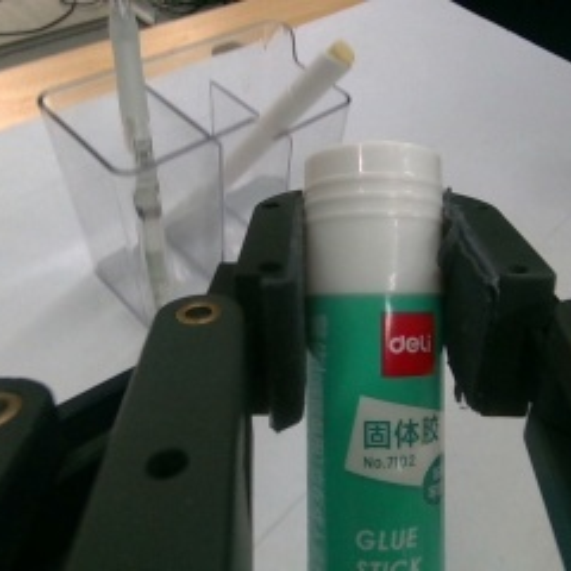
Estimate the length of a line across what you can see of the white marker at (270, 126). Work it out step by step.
Actual size ~ 7.2 cm
Opposite edges: (224, 176), (349, 45)
Apparent size = sqrt((349 - 224)**2 + (176 - 45)**2) = 181 px
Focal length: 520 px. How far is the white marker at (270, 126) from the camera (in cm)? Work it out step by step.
Depth = focal length * actual size / apparent size = 520 * 7.2 / 181 = 20.7 cm
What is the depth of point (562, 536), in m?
0.074
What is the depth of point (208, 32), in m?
0.487
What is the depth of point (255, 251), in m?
0.089
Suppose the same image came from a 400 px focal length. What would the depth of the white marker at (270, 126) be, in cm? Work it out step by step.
Depth = focal length * actual size / apparent size = 400 * 7.2 / 181 = 15.9 cm
